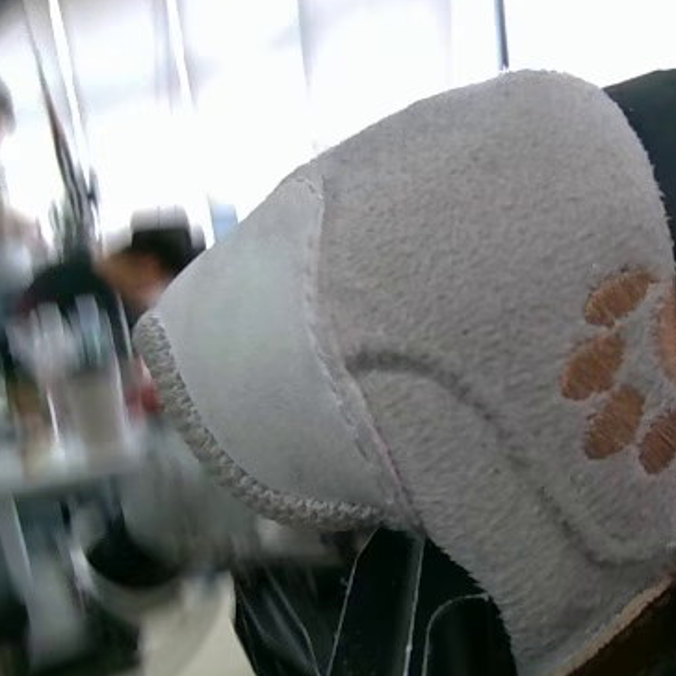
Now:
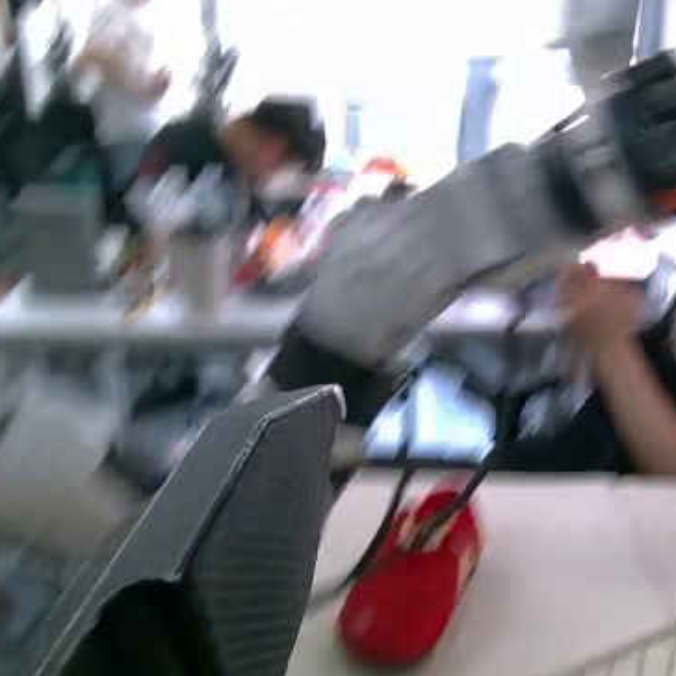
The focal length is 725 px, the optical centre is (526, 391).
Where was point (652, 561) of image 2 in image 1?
hidden
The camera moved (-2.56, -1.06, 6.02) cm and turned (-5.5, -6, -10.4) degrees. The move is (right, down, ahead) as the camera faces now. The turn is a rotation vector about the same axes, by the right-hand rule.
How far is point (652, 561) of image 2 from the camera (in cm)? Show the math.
In image 1: hidden, so can't triangulate
Depth ≈ 64.4 cm
